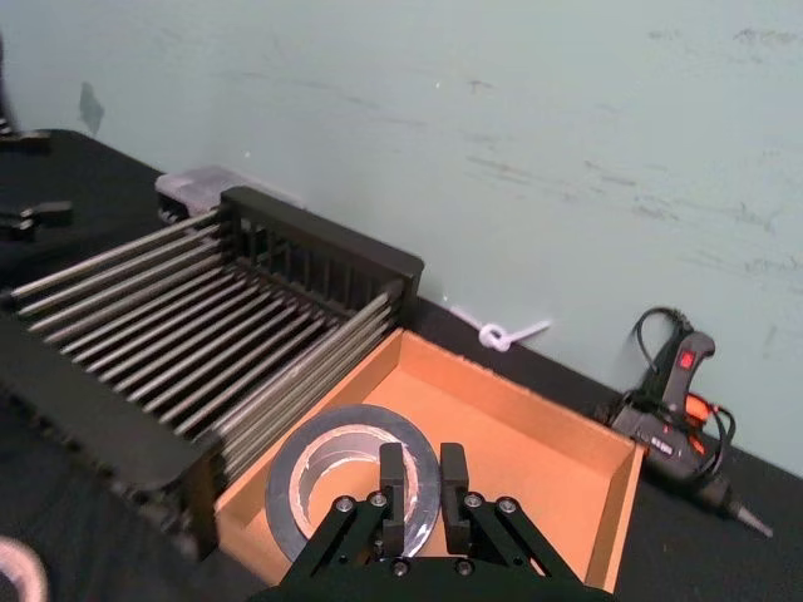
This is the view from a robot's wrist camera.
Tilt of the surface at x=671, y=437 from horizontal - 40°
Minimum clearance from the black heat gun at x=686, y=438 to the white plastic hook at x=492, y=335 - 3 inches
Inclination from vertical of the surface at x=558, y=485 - 89°
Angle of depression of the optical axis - 35°
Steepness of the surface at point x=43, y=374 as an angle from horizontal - 2°
